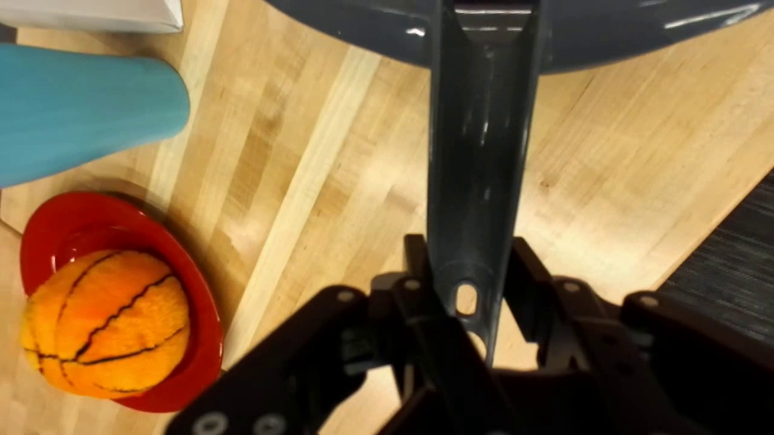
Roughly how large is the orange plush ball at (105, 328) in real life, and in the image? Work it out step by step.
Actual size ≈ 13.2 cm
Endpoints: (94, 398), (119, 250)
Size in the image = √((119 − 94)² + (398 − 250)²) = 150 px
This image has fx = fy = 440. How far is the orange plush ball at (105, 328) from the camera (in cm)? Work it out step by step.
Depth = focal length × actual size / size in the image = 440 × 13.2 / 150 = 38.7 cm
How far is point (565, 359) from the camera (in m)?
0.107
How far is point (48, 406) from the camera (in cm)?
60.3
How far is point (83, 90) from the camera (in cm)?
30.0
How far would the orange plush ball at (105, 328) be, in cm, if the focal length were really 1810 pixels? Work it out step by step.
Depth = focal length × actual size / size in the image = 1810 × 13.2 / 150 = 159.3 cm
